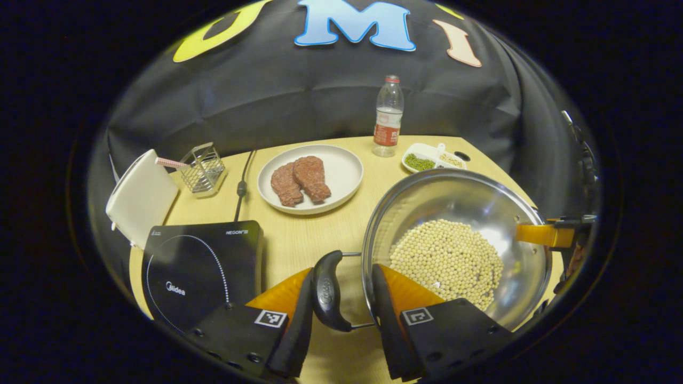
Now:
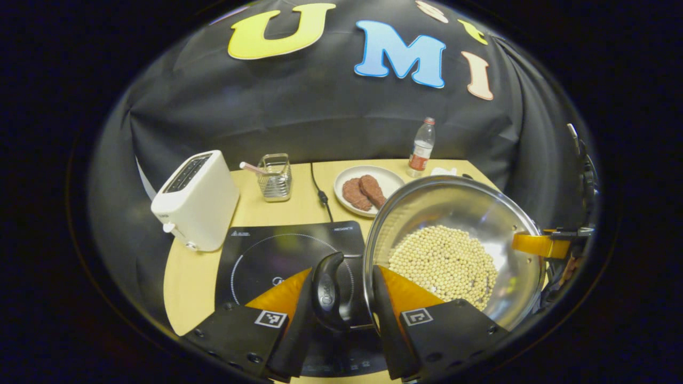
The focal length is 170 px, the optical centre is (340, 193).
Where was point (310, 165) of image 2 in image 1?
[252, 153]
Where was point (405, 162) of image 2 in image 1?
[371, 139]
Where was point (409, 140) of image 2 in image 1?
[376, 113]
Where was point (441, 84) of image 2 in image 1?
[411, 47]
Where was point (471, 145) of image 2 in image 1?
[464, 119]
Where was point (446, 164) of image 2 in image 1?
[431, 140]
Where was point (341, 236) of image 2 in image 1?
[228, 243]
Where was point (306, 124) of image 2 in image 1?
[242, 106]
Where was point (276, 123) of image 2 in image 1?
[213, 111]
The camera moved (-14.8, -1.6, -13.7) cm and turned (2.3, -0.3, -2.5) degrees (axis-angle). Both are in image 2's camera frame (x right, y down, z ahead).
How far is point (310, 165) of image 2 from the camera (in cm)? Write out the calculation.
In image 1: (252, 153)
Lens distortion: too large to triangulate
Estimated depth ≈ 59.3 cm
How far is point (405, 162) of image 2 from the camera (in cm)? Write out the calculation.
In image 1: (371, 139)
Lens distortion: too large to triangulate
Estimated depth ≈ 63.2 cm
